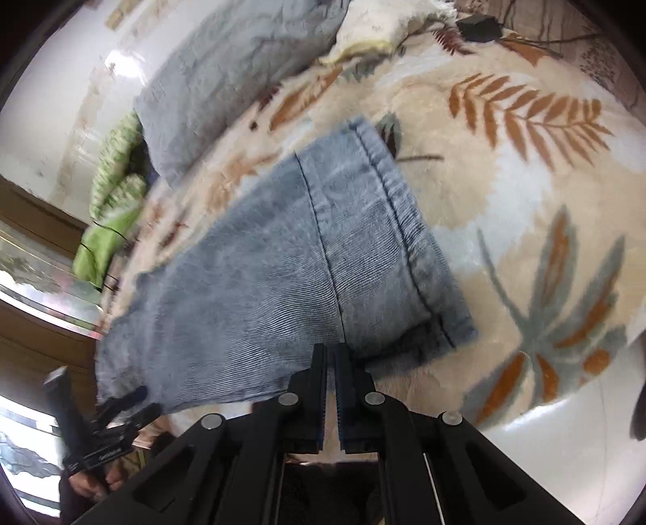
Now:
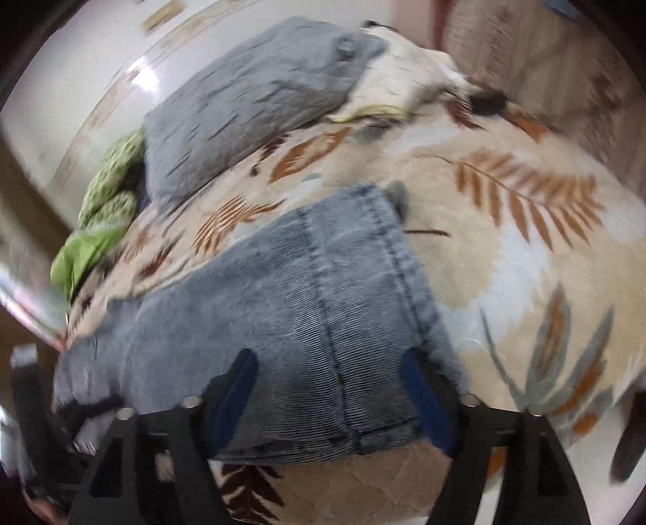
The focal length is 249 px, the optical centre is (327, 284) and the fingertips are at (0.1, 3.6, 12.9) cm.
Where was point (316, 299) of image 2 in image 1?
[317, 235]
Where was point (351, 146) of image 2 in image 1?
[341, 85]
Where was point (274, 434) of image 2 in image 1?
[293, 365]
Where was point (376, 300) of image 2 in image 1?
[369, 227]
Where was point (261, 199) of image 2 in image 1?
[262, 150]
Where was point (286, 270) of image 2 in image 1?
[289, 212]
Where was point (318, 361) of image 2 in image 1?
[324, 295]
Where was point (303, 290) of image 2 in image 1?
[305, 228]
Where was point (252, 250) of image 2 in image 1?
[256, 199]
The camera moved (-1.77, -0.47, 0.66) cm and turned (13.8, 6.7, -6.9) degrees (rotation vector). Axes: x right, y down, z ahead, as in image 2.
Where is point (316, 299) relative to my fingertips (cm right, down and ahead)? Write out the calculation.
In image 1: (317, 235)
Lens distortion: small
Without the rotation = (317, 235) rotated by (-13.8, -6.7, 6.9) degrees = (290, 293)
Disparity in x = 290 - 316 = -26 px
Pixels from centre = 290 - 327 = -37 px
Depth = (focal length * move right - pixels from centre * move ahead) / disparity = (249 * (-1.77) - (-37) * 0.66) / (-26) = (-440.73 - (-24.42)) / (-26) = -416.31 / (-26) = 16.0 cm
Right of the camera = (x - centre x) * depth / focal length = (316 - 327) * 16.0 / 249 = -0.7 cm
Down from the camera = (y - centre y) * depth / focal length = (299 - 284) * 16.0 / 249 = 1.0 cm
Offset = (right, down, depth) - fingertips = (-0.7, 1.0, 16.0) - (0.1, 3.6, 12.9) = (-0.8, -2.6, 3.1) cm
If I closed now, would that point be between the fingertips? no
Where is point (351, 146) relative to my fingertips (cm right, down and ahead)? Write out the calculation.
In image 1: (341, 85)
Lens distortion: too large to triangulate
Depth by eye ≈ 27.0 cm
Right of the camera ≈ 2.9 cm
Down from the camera ≈ -16.9 cm
Offset = (right, down, depth) - fingertips = (2.9, -16.9, 27.0) - (0.1, 3.6, 12.9) = (2.8, -20.5, 14.1) cm
If I closed now, would that point be between the fingertips? no
